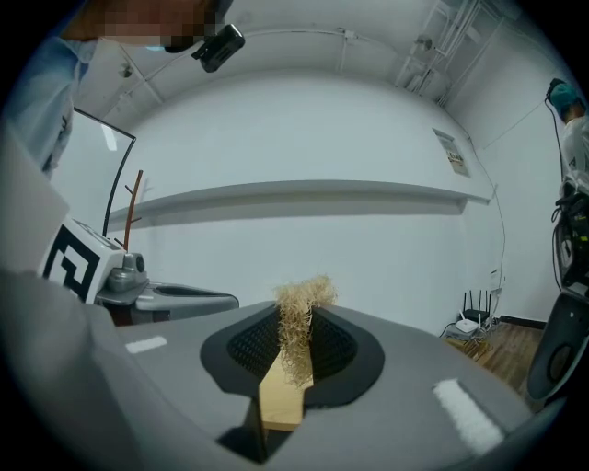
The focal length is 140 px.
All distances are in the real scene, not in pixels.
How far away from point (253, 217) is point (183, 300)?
0.761 m

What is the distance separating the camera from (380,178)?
2.269 ft

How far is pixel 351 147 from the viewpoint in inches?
28.75

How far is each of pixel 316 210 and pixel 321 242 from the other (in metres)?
0.195

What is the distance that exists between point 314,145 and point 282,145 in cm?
18.3

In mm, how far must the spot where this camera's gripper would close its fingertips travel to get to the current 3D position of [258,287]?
713

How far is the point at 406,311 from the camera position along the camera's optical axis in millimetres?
698

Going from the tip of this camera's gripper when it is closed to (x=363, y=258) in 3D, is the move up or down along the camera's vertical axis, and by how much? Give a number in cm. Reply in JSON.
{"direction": "down", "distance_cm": 8.5}

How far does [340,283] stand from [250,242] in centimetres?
57.0

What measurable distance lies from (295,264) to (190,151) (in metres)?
1.044

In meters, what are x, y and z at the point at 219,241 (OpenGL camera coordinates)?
(-0.468, -0.041, -0.787)

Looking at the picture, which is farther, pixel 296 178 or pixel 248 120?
pixel 248 120

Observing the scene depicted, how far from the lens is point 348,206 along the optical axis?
82.1 centimetres

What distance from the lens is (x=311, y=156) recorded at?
0.714m

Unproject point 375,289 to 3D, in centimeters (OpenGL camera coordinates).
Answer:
(47.7, -32.6, -73.3)

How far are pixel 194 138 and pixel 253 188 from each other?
66.9 cm

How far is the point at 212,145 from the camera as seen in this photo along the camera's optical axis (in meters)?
0.738

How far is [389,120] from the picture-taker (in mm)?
796

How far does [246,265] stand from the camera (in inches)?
30.09

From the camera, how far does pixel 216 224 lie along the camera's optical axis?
0.804 metres

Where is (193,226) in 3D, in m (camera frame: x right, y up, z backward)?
(-0.681, 0.053, -0.803)

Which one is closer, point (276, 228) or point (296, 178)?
point (296, 178)

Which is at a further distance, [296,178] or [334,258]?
[334,258]

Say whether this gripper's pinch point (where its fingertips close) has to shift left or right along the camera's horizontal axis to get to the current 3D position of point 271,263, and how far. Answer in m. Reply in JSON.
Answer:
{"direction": "left", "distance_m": 0.129}

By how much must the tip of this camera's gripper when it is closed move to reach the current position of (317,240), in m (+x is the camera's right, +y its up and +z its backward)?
(0.132, 0.020, -0.681)
